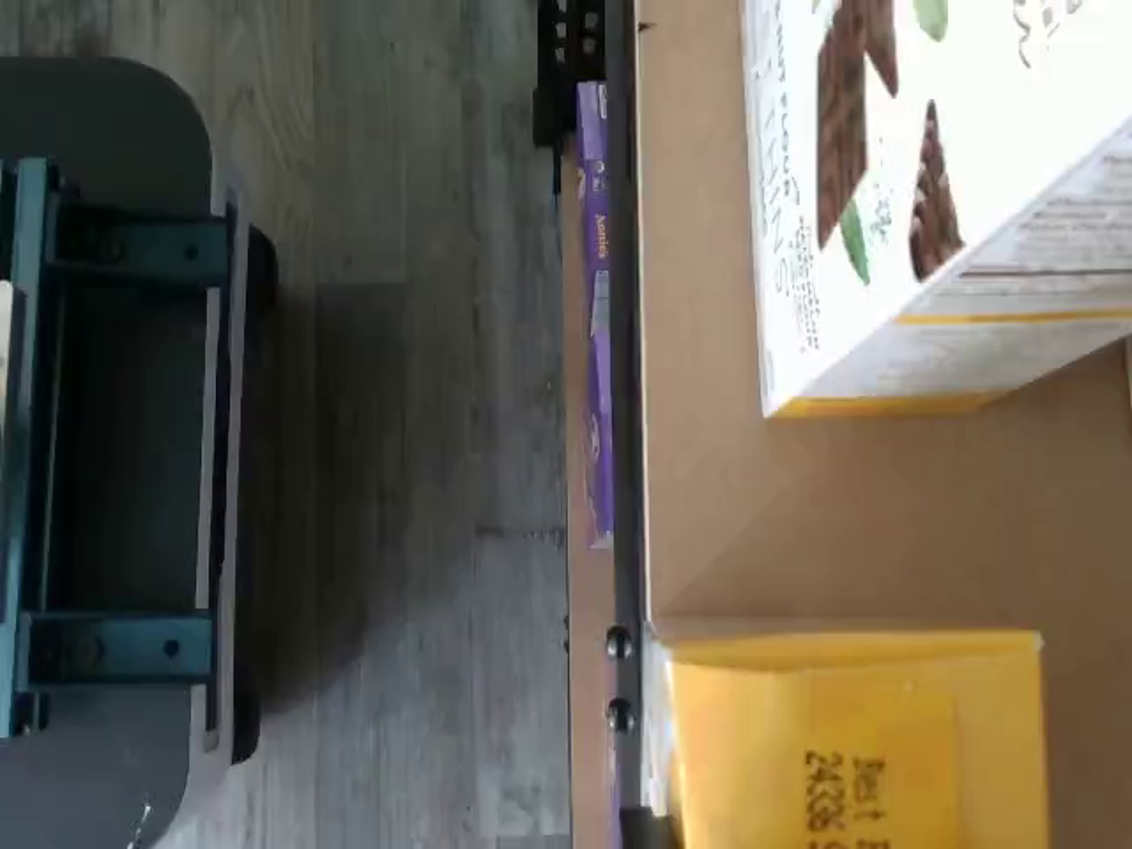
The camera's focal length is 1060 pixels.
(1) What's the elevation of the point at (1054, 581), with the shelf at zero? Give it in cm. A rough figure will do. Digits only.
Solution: 0
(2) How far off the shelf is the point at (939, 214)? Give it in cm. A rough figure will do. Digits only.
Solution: 12
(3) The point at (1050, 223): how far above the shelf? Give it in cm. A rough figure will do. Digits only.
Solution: 14
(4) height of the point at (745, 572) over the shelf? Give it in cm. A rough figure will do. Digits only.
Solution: 0
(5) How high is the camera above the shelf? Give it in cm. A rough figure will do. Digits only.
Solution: 26
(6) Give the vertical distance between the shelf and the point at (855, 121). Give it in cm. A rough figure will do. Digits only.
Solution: 10
